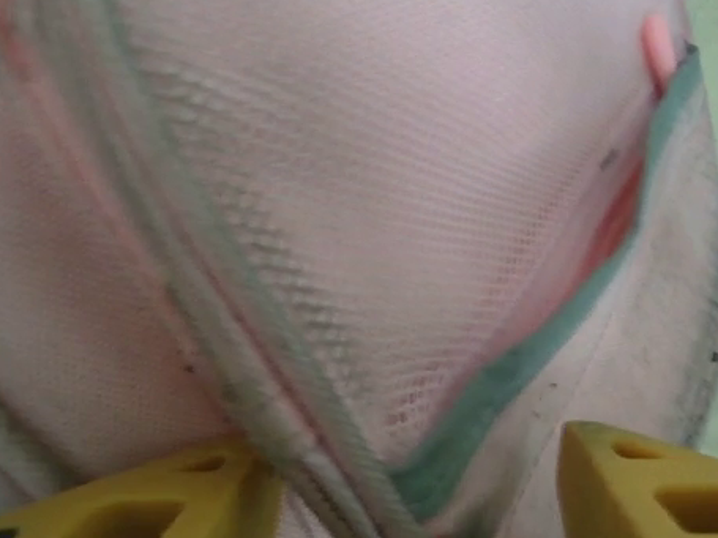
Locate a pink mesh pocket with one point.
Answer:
(384, 155)

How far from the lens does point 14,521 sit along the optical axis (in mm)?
72

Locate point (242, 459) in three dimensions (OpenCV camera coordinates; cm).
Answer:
(-1.5, 2.5, 8.4)

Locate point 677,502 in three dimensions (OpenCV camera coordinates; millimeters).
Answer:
(37, 27, 71)

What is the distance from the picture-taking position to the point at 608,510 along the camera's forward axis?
72mm

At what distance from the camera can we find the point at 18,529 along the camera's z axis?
7.0 centimetres

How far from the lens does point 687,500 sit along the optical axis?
7.1 centimetres

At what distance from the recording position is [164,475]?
0.080 meters

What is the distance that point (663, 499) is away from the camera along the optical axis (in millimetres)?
70

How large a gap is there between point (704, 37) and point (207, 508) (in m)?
0.521

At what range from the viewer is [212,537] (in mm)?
70

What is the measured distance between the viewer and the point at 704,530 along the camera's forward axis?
0.238 feet
